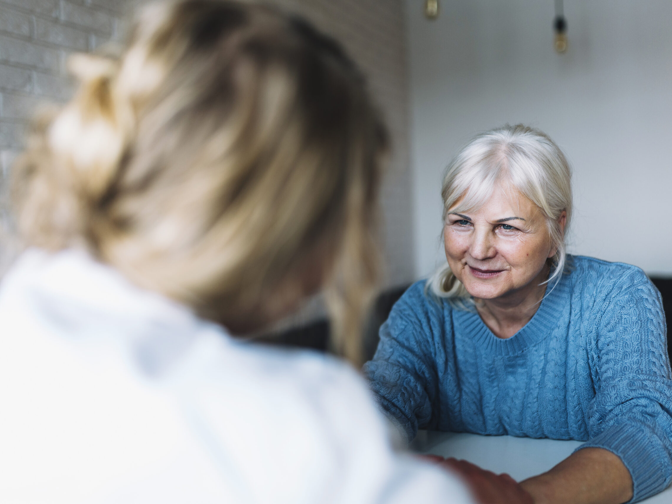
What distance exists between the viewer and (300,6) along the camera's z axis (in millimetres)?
3133

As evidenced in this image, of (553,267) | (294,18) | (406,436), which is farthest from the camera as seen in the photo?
(553,267)

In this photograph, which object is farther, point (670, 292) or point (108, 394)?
point (670, 292)

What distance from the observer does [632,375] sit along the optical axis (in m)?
1.11

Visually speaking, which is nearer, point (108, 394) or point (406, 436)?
point (108, 394)

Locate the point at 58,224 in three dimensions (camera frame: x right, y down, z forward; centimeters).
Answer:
(-25, -3, 56)

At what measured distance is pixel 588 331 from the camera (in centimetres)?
130

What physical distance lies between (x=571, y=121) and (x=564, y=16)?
0.64 m

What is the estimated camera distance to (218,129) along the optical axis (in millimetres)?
490

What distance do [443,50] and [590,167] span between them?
1.30 m

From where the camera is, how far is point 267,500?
1.35 ft

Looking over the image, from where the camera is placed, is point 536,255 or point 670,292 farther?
point 670,292

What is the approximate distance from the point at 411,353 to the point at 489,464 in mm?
333

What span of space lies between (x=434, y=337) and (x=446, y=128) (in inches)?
119

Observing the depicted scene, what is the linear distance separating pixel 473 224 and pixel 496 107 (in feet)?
9.55

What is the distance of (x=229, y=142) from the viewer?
486 millimetres

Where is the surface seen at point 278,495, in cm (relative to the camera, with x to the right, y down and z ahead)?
(-4, 16, 41)

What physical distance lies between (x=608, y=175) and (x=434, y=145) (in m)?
1.15

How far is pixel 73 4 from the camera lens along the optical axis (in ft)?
7.03

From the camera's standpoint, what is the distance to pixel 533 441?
120 cm

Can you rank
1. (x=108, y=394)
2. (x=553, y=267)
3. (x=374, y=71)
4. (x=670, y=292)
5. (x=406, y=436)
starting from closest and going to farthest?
(x=108, y=394), (x=406, y=436), (x=553, y=267), (x=670, y=292), (x=374, y=71)

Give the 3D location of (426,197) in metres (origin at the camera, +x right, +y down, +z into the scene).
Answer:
(0.64, -0.38, 4.34)

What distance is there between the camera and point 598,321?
4.21ft
